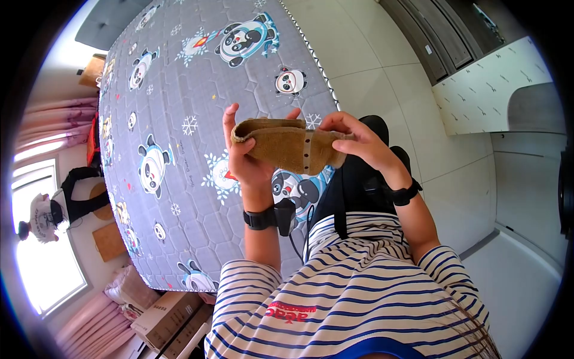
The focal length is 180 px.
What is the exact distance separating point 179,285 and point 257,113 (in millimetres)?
964

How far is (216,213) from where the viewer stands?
2.169 feet

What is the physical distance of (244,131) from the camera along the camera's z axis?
0.718 feet

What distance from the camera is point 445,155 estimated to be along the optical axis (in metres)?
0.89

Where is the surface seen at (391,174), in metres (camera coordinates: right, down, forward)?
(0.165, -0.030, 0.277)

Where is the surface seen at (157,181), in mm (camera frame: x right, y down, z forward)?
(-631, -50, 689)

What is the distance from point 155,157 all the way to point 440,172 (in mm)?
1615

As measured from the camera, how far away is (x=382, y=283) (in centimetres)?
20.1

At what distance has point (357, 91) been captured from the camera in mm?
2269

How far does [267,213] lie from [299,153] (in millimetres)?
122

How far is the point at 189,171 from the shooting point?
25.53 inches

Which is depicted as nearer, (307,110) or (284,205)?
(284,205)

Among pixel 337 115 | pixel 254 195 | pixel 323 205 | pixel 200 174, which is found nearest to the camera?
pixel 337 115

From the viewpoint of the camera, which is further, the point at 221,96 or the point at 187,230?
the point at 187,230

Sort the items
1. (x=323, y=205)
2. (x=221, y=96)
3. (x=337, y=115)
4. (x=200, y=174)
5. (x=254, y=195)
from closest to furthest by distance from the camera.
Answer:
(x=337, y=115) → (x=254, y=195) → (x=323, y=205) → (x=221, y=96) → (x=200, y=174)

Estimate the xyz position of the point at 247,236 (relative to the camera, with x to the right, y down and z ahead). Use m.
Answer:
(-0.090, 0.086, 0.348)

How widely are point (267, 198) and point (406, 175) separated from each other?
0.25 meters

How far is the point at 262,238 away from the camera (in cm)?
34.2

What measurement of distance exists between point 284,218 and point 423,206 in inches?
10.70

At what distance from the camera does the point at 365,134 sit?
9.87 inches

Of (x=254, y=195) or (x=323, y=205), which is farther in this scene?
(x=323, y=205)

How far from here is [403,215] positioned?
31.5cm

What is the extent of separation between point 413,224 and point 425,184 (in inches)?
35.75
